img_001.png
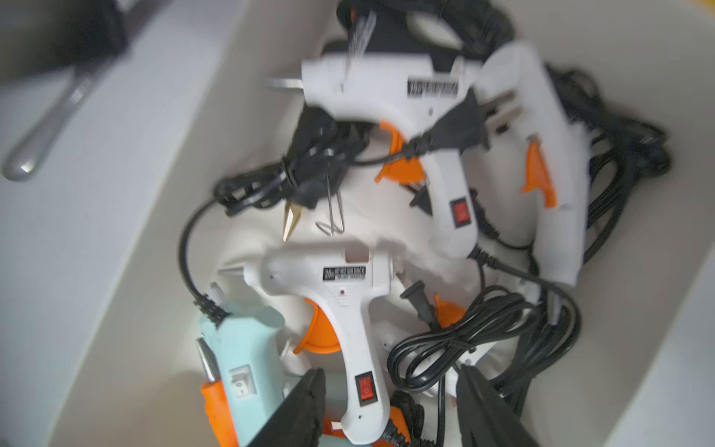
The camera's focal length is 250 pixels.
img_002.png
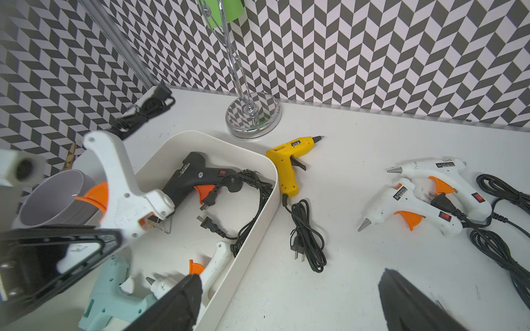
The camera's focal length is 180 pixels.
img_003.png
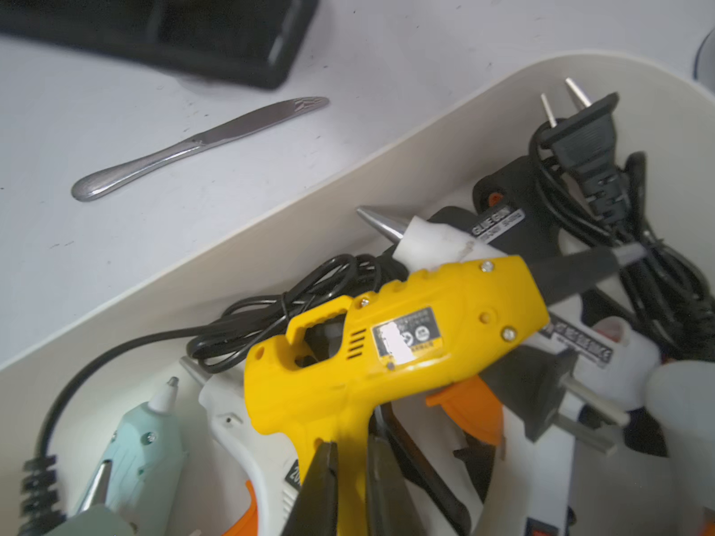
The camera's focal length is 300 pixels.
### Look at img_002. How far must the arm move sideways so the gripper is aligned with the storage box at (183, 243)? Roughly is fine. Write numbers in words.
left by one hundred sixty-nine millimetres

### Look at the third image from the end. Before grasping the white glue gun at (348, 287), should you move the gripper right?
nope

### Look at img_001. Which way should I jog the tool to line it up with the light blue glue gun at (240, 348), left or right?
left

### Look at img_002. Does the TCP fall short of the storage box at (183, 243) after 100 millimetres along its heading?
yep

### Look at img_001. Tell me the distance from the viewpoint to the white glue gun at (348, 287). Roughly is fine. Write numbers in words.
one hundred sixty-four millimetres

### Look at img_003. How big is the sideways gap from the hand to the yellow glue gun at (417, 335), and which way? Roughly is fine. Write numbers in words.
right by twenty-three millimetres

